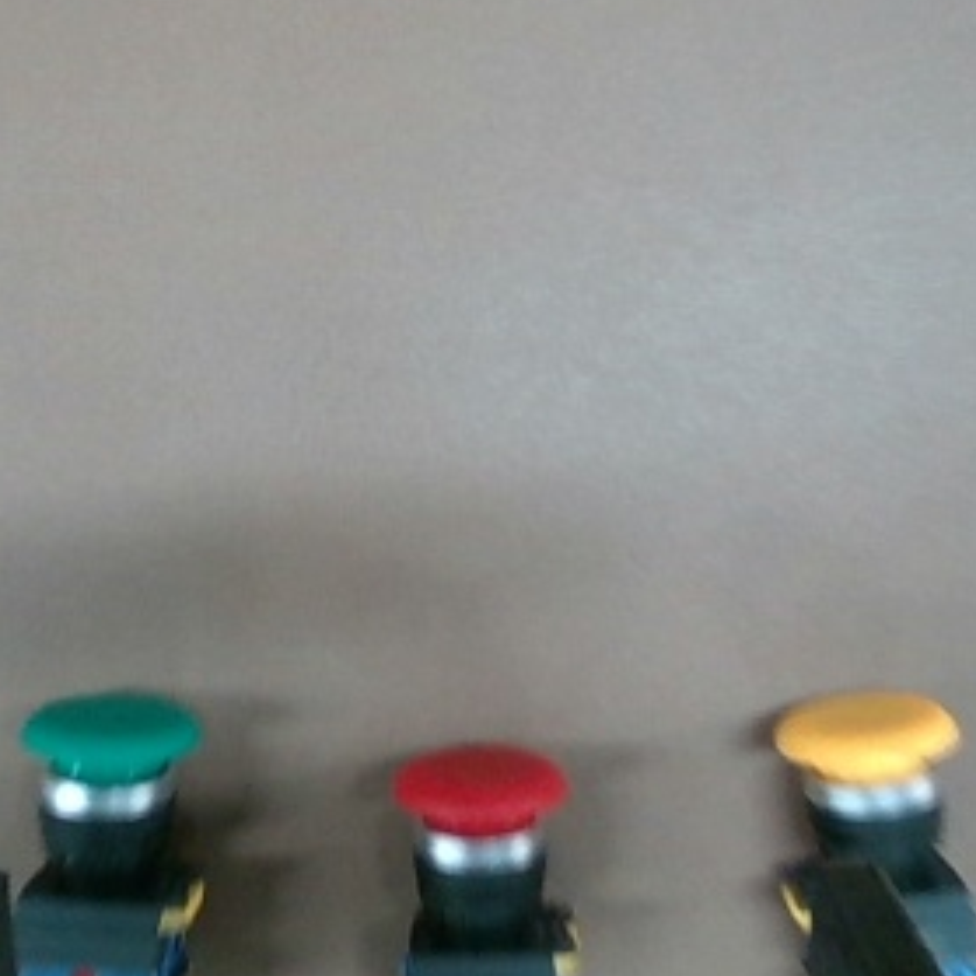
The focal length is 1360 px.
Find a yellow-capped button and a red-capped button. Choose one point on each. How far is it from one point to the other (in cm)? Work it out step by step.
Yellow-capped button: at (869, 739), depth: about 28.8 cm
Red-capped button: at (474, 792), depth: about 29.1 cm
Difference in the image plane: about 8.5 cm
Depth difference = 29.1 - 28.8 = 0.3 cm
Distance = sqrt(difference in the image plane^2 + depth difference^2) = sqrt(8.5^2 + 0.3^2) = 8.5 cm
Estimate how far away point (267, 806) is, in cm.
31.7
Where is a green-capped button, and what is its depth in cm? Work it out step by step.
Location: (92, 739)
Edges: (22, 739), (197, 739)
Size in the image = 197 - 22 = 175 px
Physical size: about 3.7 cm
Distance = focal length * physical size / size in the image = 1360 * 3.7 / 175 = 28.8 cm
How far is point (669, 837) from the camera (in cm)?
31.6
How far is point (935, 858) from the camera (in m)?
0.294
